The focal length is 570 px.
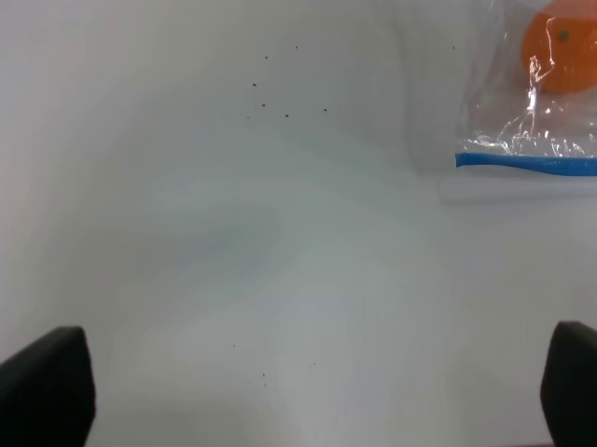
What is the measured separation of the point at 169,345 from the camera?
1.103 ft

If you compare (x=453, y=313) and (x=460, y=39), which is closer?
(x=453, y=313)

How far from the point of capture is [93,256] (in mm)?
367

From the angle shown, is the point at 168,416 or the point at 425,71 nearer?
the point at 168,416

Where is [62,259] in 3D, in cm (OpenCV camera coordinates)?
(-15.1, 2.5, 36.6)

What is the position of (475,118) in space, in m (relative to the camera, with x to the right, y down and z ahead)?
(0.131, -0.075, 0.420)

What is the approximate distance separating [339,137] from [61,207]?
19.9cm

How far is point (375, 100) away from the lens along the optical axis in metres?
0.430

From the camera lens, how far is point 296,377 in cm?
32.6

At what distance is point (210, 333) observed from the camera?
1.113ft

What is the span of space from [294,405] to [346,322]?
2.26 inches

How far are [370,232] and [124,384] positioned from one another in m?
0.176

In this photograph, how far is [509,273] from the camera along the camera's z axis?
35.7cm

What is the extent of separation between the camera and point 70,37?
472mm

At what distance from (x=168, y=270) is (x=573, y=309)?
24.9 cm

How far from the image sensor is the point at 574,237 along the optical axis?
0.369 m

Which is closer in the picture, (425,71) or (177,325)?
(177,325)

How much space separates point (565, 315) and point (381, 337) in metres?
0.111

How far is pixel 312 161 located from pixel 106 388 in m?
0.198

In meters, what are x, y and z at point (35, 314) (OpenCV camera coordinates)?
(-0.159, 0.057, 0.347)

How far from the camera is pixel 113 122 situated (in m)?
0.424
